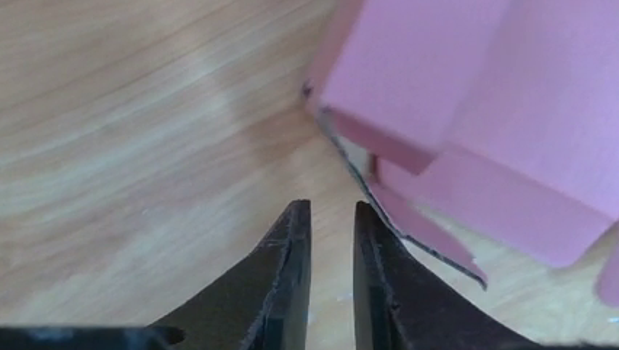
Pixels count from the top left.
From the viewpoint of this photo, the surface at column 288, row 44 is 19 centimeters away.
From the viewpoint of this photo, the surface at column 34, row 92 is 19 centimeters away.
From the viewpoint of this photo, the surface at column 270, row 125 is 19 centimeters away.
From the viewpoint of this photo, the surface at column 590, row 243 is 20 centimeters away.
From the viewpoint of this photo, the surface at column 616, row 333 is 20 centimeters away.
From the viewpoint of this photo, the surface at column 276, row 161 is 19 centimeters away.
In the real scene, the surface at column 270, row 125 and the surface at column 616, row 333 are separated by 13 centimeters, point to point.
